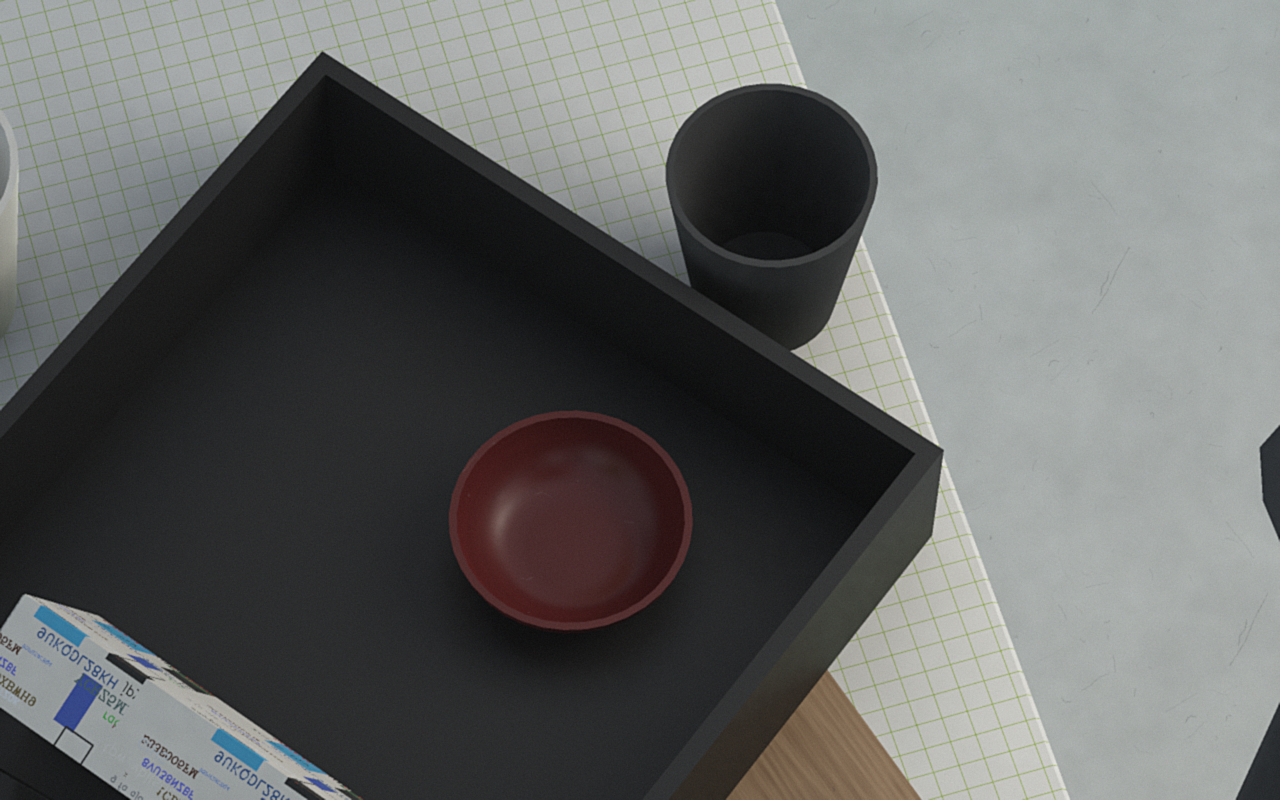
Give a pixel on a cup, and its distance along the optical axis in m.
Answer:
(771, 204), 1.899 m

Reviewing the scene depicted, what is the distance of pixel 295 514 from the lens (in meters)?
1.85

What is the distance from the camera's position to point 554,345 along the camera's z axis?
1889 millimetres

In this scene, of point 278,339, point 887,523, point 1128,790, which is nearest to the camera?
point 887,523

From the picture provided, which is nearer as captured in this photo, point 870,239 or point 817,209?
point 817,209

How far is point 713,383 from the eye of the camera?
1.85 m

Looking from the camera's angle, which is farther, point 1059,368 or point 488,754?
point 1059,368

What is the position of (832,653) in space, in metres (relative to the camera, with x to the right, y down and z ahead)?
(0.075, 0.098, 1.819)

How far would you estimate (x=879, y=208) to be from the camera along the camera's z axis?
2864mm

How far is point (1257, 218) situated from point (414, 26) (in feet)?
3.33

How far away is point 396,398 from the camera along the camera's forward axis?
1878mm

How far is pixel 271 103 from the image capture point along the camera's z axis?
6.383 feet

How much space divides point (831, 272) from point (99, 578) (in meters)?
0.31

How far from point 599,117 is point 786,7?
1001mm

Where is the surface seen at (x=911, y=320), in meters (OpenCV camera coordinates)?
(0.163, -0.048, 2.828)

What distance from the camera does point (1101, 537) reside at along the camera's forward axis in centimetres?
276.2

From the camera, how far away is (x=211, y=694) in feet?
5.91

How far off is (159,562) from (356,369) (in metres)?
0.11
